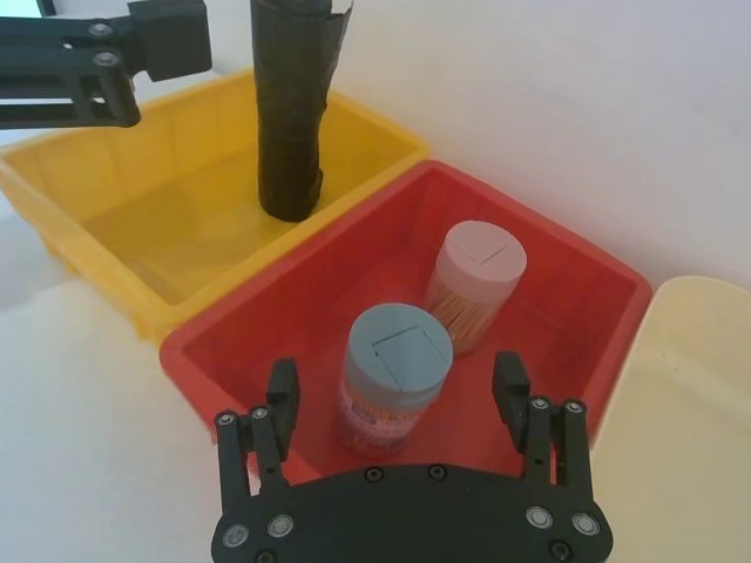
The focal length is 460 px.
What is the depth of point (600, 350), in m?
0.263
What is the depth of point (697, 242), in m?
0.307
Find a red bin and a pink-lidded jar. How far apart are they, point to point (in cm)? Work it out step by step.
Red bin: at (553, 294), depth ≈ 33.1 cm
Pink-lidded jar: at (474, 275), depth ≈ 25.5 cm
Gap across the image ≈ 7.4 cm
Depth gap = 33.1 - 25.5 = 7.6 cm
Total distance = sqrt(gap across the image^2 + depth gap^2) = sqrt(7.4^2 + 7.6^2) = 10.6 cm
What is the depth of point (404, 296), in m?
0.341
